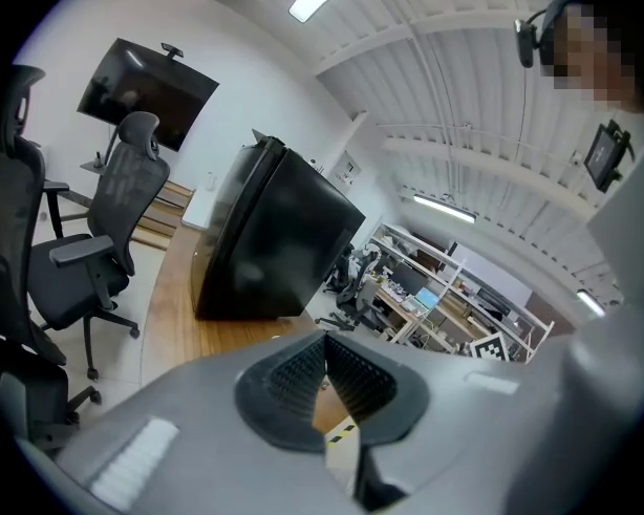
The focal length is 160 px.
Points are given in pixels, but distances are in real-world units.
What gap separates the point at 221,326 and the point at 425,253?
4360 mm

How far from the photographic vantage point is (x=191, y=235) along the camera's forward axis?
64.6 cm

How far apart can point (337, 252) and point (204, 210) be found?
99.3 cm

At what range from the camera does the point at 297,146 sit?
1779mm

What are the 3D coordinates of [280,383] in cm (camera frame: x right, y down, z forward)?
(-2.0, 6.1, 6.3)

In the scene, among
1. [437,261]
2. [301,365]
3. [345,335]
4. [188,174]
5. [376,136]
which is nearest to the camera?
[301,365]

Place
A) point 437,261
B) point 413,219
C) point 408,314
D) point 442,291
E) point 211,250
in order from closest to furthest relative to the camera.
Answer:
point 211,250, point 408,314, point 442,291, point 437,261, point 413,219

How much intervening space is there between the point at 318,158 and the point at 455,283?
10.386 feet

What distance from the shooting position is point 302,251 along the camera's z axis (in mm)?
443

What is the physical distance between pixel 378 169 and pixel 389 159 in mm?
393

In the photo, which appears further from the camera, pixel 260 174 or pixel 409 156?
pixel 409 156

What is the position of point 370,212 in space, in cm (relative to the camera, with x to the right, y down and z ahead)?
(100.6, -93.1, 312.2)

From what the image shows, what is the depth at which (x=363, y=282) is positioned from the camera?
69.49 inches

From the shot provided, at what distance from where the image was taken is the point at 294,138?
5.608ft

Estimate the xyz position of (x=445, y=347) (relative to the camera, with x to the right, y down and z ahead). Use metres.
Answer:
(2.116, 1.561, 2.110)

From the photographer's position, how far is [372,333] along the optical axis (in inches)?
101.00

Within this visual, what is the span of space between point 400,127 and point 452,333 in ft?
11.87

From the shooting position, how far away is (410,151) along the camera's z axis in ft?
6.43

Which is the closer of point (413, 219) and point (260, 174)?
point (260, 174)

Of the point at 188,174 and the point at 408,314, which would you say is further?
the point at 408,314

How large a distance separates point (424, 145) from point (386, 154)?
2.665 feet

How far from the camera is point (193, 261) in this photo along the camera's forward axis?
0.46m

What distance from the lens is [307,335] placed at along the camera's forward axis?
0.10m
